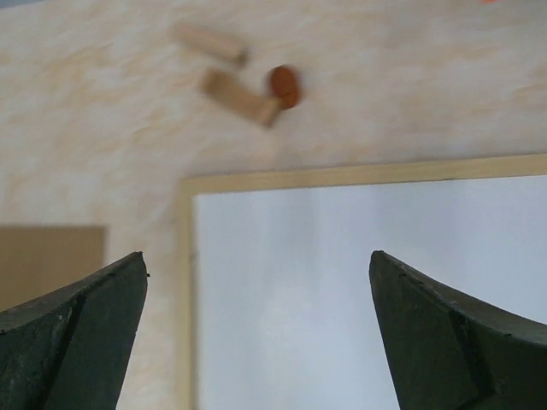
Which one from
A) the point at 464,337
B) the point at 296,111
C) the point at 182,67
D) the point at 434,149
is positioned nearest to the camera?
the point at 464,337

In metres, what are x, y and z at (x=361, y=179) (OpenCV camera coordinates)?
(0.076, -0.022, 0.323)

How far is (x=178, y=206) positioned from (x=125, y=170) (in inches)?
2.76

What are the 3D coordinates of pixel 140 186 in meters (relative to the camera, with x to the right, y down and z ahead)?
(-0.131, -0.018, 0.360)

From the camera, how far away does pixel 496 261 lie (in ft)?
0.977

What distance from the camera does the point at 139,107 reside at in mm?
373

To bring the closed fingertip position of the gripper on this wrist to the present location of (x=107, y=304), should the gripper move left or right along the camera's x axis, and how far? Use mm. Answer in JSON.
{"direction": "left", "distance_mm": 43}

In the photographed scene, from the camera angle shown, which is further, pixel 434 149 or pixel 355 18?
pixel 355 18

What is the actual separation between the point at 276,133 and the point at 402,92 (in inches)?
4.67

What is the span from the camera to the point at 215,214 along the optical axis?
34.0cm

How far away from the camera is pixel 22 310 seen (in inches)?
3.36

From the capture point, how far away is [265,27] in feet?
1.190

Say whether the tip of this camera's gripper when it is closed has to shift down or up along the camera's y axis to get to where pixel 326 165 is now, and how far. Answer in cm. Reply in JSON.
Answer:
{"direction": "up", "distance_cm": 5.7}

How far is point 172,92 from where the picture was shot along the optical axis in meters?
0.370

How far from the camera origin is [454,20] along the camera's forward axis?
33.3 centimetres

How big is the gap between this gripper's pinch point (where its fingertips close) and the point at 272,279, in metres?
0.182

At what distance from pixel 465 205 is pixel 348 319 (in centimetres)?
13.6

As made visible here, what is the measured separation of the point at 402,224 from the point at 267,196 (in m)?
0.119

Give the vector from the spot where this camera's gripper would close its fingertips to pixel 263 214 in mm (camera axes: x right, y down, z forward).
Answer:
(-3, -13, 186)

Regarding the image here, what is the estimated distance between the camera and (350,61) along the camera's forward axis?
34.3 centimetres

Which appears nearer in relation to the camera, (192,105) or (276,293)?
(276,293)

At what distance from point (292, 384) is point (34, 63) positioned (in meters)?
0.430

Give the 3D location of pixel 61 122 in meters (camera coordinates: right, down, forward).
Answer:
(-0.226, -0.088, 0.387)

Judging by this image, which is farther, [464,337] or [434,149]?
[434,149]

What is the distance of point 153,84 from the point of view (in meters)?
0.374

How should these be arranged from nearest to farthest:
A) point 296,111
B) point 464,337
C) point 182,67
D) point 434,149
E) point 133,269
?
1. point 464,337
2. point 133,269
3. point 434,149
4. point 296,111
5. point 182,67

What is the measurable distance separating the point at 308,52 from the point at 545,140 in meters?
0.217
